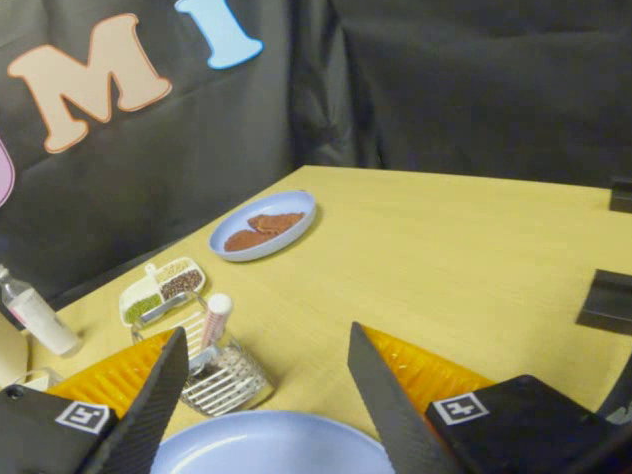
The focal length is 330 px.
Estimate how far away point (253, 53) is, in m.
0.838
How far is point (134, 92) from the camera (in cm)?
74.8
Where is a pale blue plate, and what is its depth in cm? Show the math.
Position in the image: (287, 202)
Opposite edges: (211, 248), (315, 206)
Apparent size = √((315 - 211)² + (248 - 206)²) = 112 px
Physical size ≈ 20.4 cm
Distance = focal length × physical size / apparent size = 330 × 20.4 / 112 = 60.1 cm
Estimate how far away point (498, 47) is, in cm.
54.2
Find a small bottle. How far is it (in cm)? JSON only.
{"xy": [20, 297], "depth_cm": 37.0}
